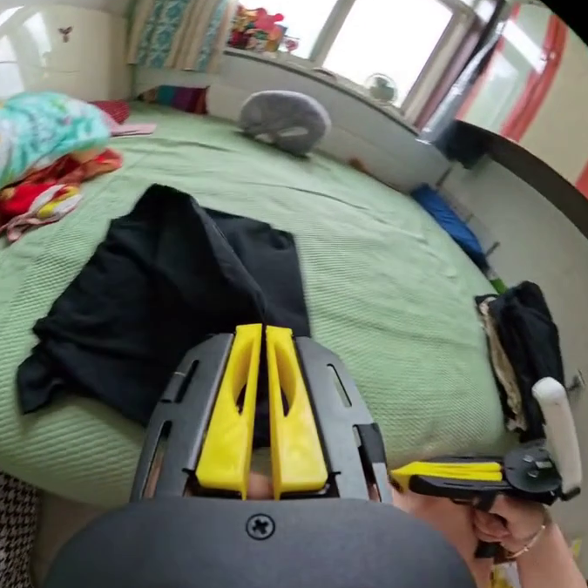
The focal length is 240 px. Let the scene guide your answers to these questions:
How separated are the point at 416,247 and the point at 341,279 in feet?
1.860

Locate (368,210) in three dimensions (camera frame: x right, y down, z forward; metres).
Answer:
(0.308, -0.351, 0.984)

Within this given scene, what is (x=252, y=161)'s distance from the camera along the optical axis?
872mm

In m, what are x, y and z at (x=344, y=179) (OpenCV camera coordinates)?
(0.278, -0.620, 1.255)

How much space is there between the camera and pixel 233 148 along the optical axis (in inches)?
36.89

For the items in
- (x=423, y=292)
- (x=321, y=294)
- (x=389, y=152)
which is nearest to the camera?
(x=321, y=294)

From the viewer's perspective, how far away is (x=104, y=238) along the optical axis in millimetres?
332

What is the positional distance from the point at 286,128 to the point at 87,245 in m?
1.204

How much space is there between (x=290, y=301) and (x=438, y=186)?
88.60 inches

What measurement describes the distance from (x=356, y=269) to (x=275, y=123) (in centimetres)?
105.0

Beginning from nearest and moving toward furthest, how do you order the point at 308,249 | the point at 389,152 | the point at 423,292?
1. the point at 308,249
2. the point at 423,292
3. the point at 389,152

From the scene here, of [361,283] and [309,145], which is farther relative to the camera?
[309,145]

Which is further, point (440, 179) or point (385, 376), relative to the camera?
point (440, 179)

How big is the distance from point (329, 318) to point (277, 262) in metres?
0.140

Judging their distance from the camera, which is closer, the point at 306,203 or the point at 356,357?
the point at 356,357

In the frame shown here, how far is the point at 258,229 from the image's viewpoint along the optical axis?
49.3 centimetres

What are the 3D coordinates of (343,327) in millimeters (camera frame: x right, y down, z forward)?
(89, 58, 428)

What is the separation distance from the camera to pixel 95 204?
399mm

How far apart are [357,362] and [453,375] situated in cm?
27.5

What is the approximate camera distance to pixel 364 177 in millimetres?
1551

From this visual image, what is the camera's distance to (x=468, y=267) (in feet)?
3.824

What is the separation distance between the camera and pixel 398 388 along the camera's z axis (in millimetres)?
381

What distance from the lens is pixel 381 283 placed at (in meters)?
0.587
